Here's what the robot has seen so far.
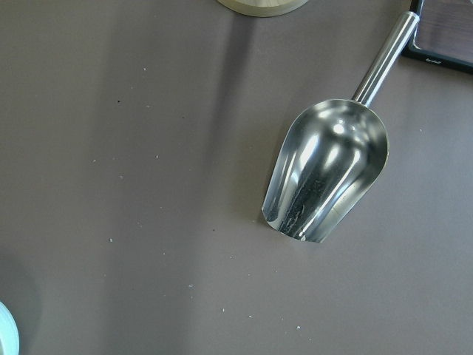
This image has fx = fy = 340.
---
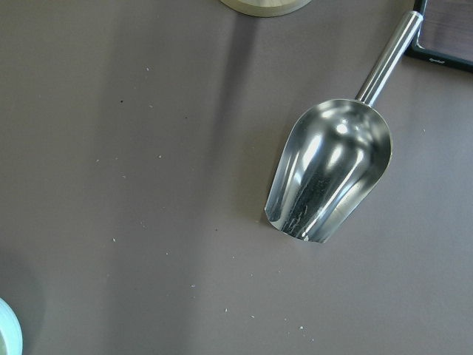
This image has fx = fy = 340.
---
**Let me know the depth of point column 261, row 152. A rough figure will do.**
About 360 millimeters

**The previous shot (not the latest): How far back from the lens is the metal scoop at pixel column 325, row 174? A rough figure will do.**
About 340 millimeters

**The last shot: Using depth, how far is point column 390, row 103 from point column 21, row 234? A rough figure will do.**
About 411 millimeters

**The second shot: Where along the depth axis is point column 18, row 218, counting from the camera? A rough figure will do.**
About 355 millimeters

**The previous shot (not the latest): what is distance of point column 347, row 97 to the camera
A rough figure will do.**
About 363 millimeters

